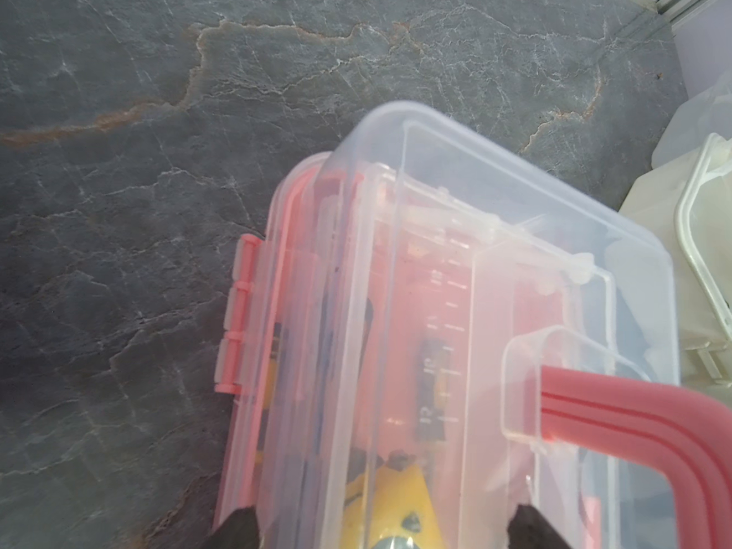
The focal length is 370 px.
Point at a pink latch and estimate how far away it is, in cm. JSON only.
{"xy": [228, 362], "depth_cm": 16.3}
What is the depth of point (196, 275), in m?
0.18
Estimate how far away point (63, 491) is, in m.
0.15
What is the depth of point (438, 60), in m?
0.28
